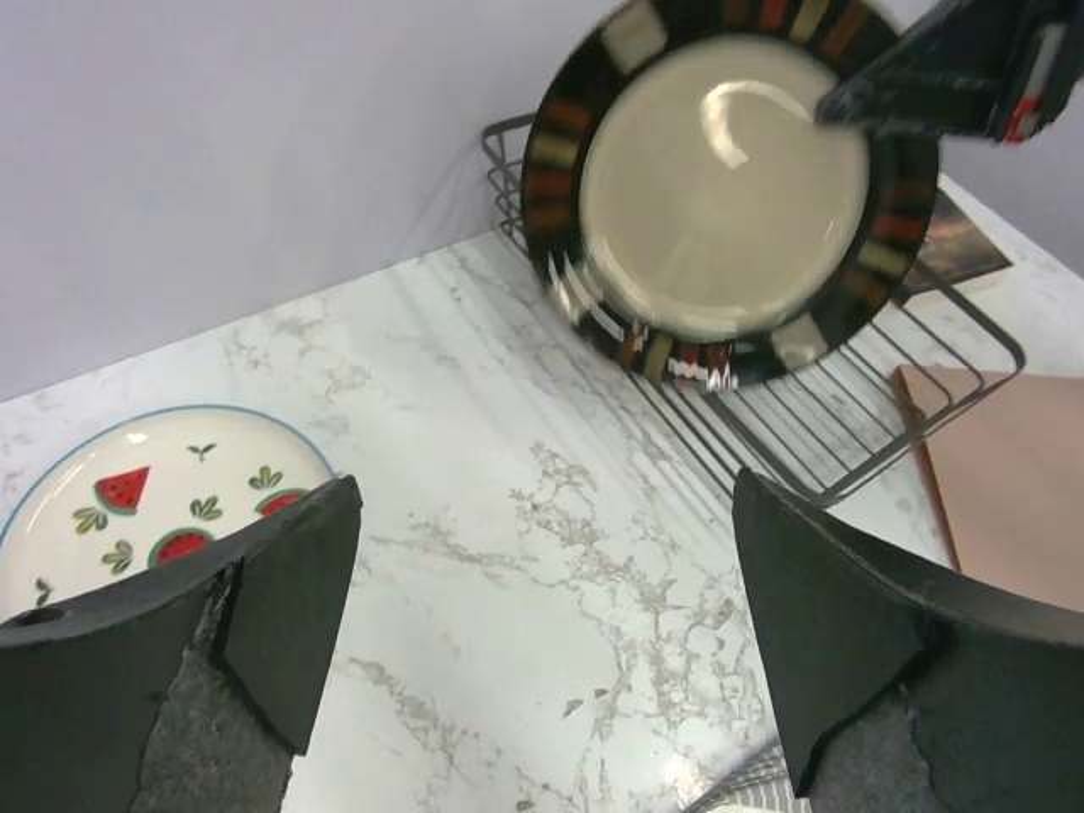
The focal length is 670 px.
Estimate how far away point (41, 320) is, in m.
0.447
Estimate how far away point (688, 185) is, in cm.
36.5
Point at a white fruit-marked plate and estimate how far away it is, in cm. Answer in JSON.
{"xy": [175, 478], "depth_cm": 45.5}
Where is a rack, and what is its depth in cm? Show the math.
Pixel: (822, 427)
Endpoints: (694, 453), (1009, 333)
Size in the image = √((1009 - 694)² + (453 - 333)²) = 337 px
Actual size ≈ 26.1 cm
Depth = focal length × actual size / size in the image = 670 × 26.1 / 337 = 51.9 cm
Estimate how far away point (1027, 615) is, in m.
0.071
